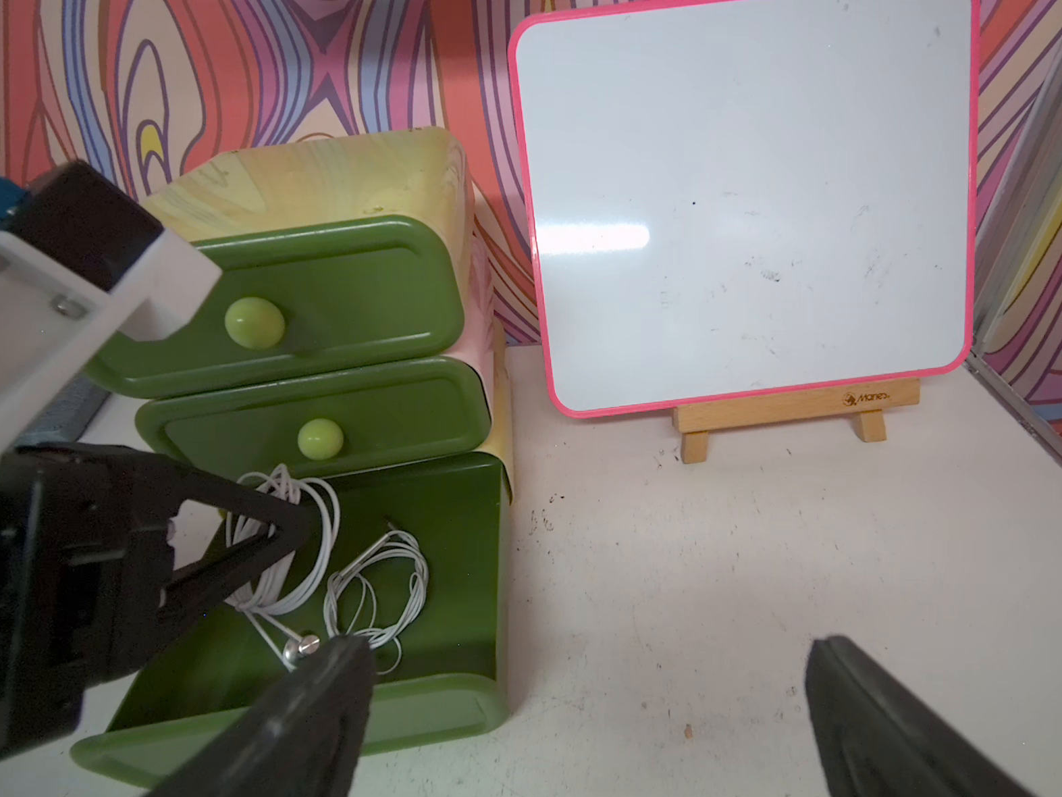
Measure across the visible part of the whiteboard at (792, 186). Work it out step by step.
Physical size ≈ 34.8 cm
Edge pixels: (529, 219), (974, 165)
Size in pixels = √((974 − 529)² + (219 − 165)²) = 448 px
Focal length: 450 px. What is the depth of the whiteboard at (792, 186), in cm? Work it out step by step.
Distance = focal length × physical size ÷ size in pixels = 450 × 34.8 ÷ 448 = 35.0 cm
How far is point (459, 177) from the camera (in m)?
0.34
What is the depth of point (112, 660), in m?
0.14
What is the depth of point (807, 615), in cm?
29.2
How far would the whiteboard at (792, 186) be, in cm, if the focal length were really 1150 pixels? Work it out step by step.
Distance = focal length × physical size ÷ size in pixels = 1150 × 34.8 ÷ 448 = 89.3 cm
